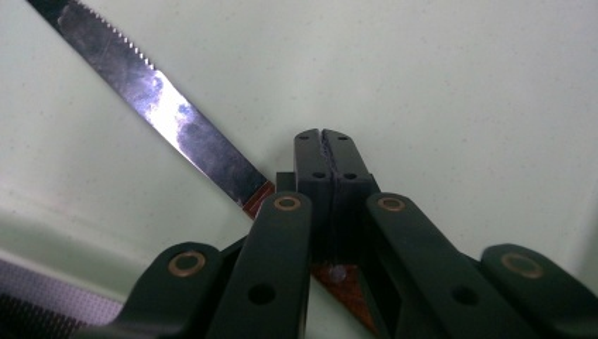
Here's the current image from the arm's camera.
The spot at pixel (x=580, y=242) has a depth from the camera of 12.1cm.
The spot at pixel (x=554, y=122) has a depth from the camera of 12.1cm.
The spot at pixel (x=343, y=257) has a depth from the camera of 8.3cm.
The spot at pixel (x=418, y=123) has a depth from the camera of 11.5cm.
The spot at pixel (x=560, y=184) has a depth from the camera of 12.1cm.
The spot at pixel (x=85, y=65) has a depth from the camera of 10.2cm.
